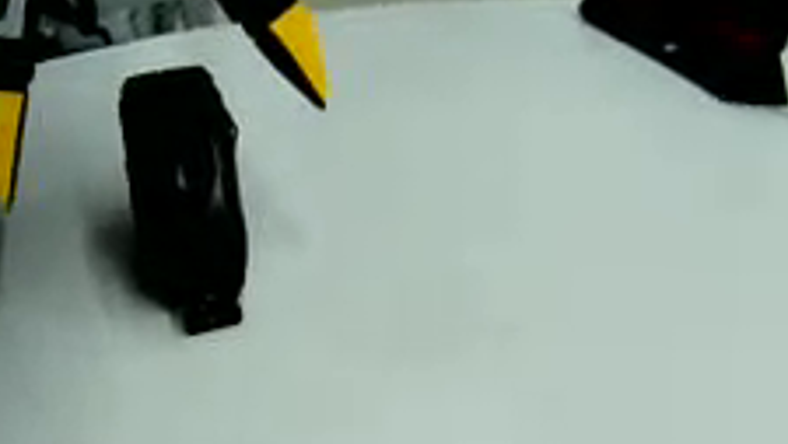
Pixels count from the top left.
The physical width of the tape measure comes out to 45 millimeters.
